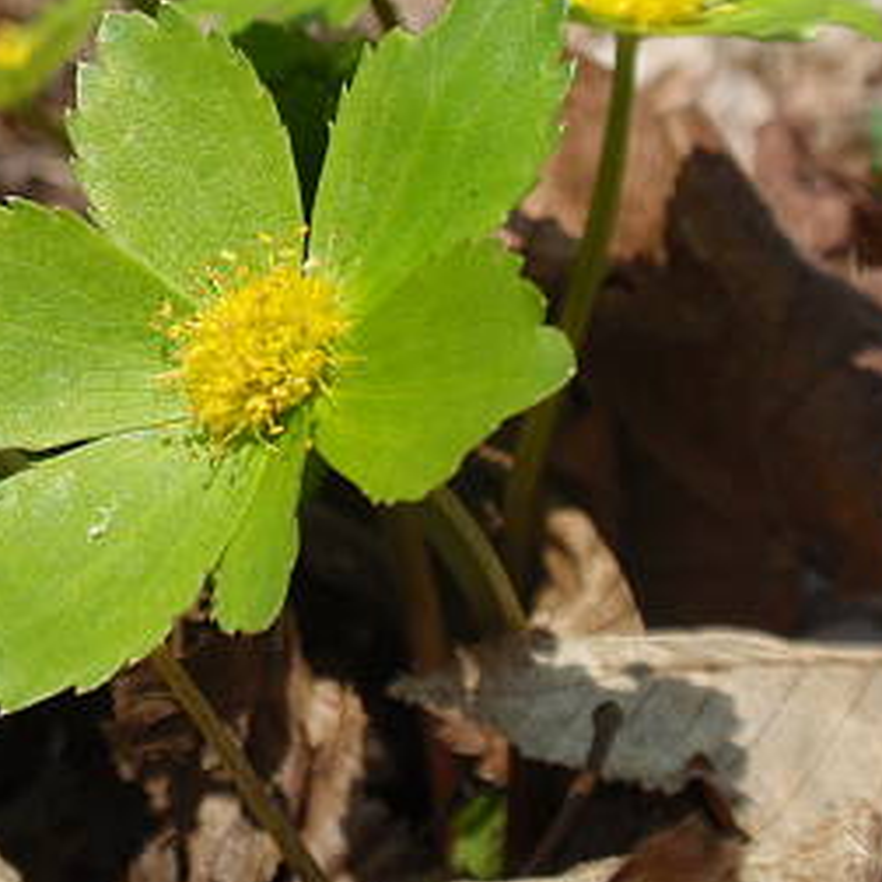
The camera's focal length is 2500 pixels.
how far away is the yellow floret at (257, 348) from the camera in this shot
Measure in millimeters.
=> The yellow floret at (257, 348) sits about 133 millimeters away.
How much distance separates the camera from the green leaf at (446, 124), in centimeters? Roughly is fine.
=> About 13 centimeters from the camera.
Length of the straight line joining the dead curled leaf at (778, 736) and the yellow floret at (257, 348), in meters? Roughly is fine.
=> They're about 0.04 meters apart.
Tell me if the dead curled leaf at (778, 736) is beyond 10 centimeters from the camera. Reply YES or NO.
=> YES
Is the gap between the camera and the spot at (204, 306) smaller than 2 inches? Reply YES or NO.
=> NO
